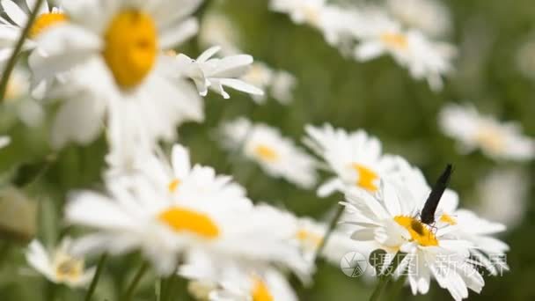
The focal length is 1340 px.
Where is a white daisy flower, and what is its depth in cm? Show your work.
Location: (177, 216)
Opposite edges: (69, 202), (296, 252)
Apparent span = sqrt((296 - 69)**2 + (252 - 202)**2) = 232 px
True span ~ 6.6 cm
Distance = focal length * true span / apparent span = 1340 * 6.6 / 232 = 38.1 cm
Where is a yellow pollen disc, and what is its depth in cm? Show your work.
Location: (130, 47)
Opposite edges: (127, 88), (134, 10)
Apparent span = sqrt((134 - 127)**2 + (88 - 10)**2) = 78 px
True span ~ 2.3 cm
Distance = focal length * true span / apparent span = 1340 * 2.3 / 78 = 39.5 cm
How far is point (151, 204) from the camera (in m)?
0.384
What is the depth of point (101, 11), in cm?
38.7
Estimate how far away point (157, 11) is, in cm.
40.5
